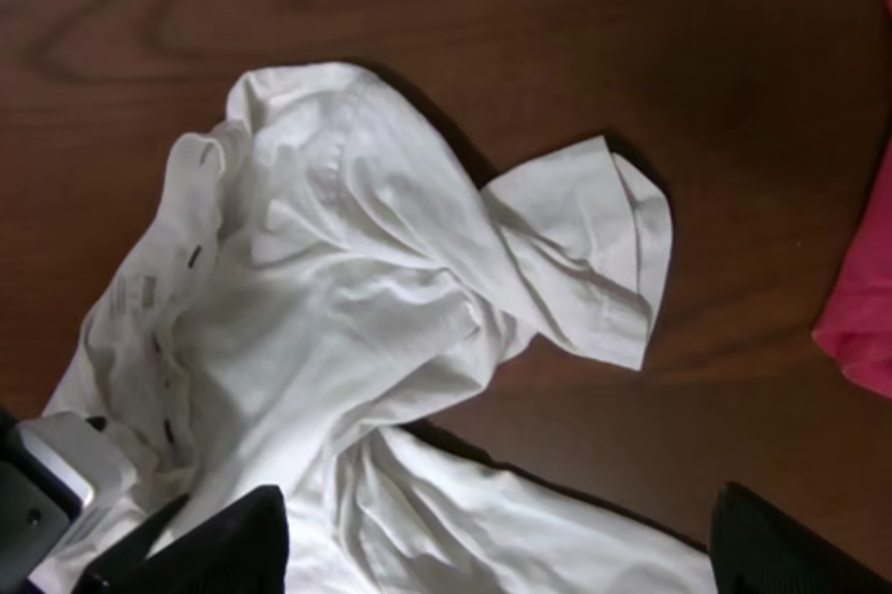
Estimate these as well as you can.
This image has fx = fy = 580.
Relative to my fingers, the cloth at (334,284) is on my left.
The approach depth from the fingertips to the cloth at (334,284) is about 23.5 centimeters.
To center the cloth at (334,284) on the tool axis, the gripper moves 9.2 centimeters to the left and 4.8 centimeters down.
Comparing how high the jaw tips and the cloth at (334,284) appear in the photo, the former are lower.
